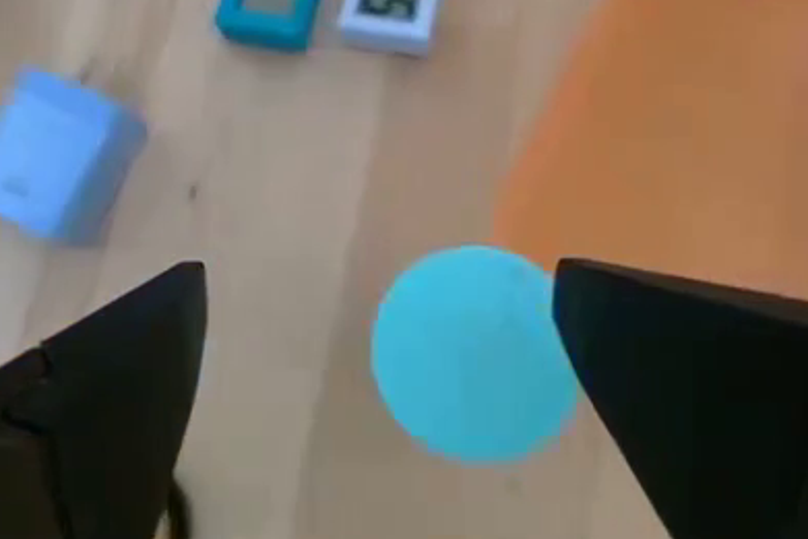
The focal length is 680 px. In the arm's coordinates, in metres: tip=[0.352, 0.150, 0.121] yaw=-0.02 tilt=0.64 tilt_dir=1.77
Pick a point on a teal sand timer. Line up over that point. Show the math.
Teal sand timer: pixel (472, 350)
Where the gripper would land: (400, 308)
Offset right in the image ≈ 0.014 m
Offset up in the image ≈ -0.009 m
Image right, in the arm's axes = (cos(yaw), sin(yaw)) = (cos(-0.02), sin(-0.02)) = (1.000, -0.020)
Image up, in the arm's axes = (-sin(yaw), cos(yaw)) = (0.020, 1.000)
Move = offset right × image right + offset up × image up = 0.014 × (1.000, -0.020) + (-0.009) × (0.020, 1.000) = (0.014, -0.009) m
New position = tip + move = (0.352, 0.150) + (0.014, -0.009) = (0.366, 0.141) m
Distance to move = √(0.014² + (-0.009)²) = 0.017 m
Lined up already (within 0.02 m)? 0.017 < 0.02, so yes
